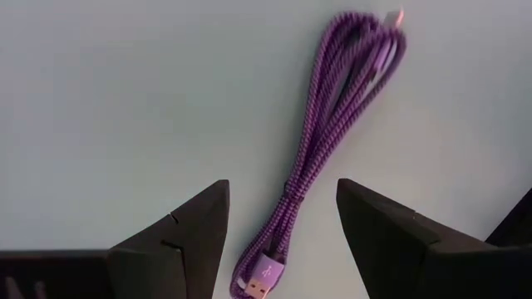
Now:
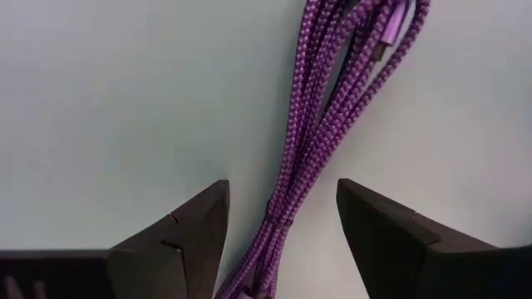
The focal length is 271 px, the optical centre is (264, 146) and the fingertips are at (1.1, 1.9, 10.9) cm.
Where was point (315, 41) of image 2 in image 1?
[326, 65]
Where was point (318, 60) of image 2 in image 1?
[328, 79]
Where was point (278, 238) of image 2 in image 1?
[292, 211]
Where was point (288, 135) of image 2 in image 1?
[304, 133]
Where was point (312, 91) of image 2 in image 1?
[322, 101]
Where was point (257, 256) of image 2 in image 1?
[275, 225]
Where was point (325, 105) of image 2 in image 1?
[331, 111]
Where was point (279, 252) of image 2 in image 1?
[292, 222]
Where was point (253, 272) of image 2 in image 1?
[271, 238]
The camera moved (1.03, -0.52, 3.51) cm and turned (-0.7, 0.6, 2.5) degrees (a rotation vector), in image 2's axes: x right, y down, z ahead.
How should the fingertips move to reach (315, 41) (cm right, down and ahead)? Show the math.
Same point in image 1: (326, 65)
Lens distortion: small
Without the rotation = (326, 65) rotated by (0.7, -0.6, -2.5) degrees = (320, 59)
Shift in y = 59 - 41 = 18 px
Pixels from centre = 59 - 146 = -87 px
Depth = (focal length * move down - pixels from centre * move ahead) / shift = (271 * (-0.52) - (-87) * 3.51) / 18 = (-140.92 - (-305.37)) / 18 = 164.45 / 18 = 9.1 cm
Right of the camera = (x - centre x) * depth / focal length = (315 - 264) * 9.1 / 271 = 1.7 cm
Down from the camera = (y - centre y) * depth / focal length = (41 - 146) * 9.1 / 271 = -3.5 cm
From the fingertips = (right, down, depth) - fingertips = (1.7, -3.5, 9.1) - (1.1, 1.9, 10.9) = (0.6, -5.4, -1.8) cm
Would the fingertips close on that exact spot? no
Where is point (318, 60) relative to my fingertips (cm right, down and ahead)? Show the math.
Same point in image 1: (328, 79)
Lens distortion: small
Without the rotation = (328, 79) rotated by (0.7, -0.6, -2.5) degrees = (322, 73)
Shift in y = 73 - 60 = 13 px
Pixels from centre = 73 - 146 = -73 px
Depth = (focal length * move down - pixels from centre * move ahead) / shift = (271 * (-0.52) - (-73) * 3.51) / 13 = (-140.92 - (-256.23)) / 13 = 115.31 / 13 = 8.9 cm
Right of the camera = (x - centre x) * depth / focal length = (318 - 264) * 8.9 / 271 = 1.8 cm
Down from the camera = (y - centre y) * depth / focal length = (60 - 146) * 8.9 / 271 = -2.8 cm
From the fingertips = (right, down, depth) - fingertips = (1.8, -2.8, 8.9) - (1.1, 1.9, 10.9) = (0.7, -4.7, -2.0) cm
Would the fingertips close on that exact spot? no
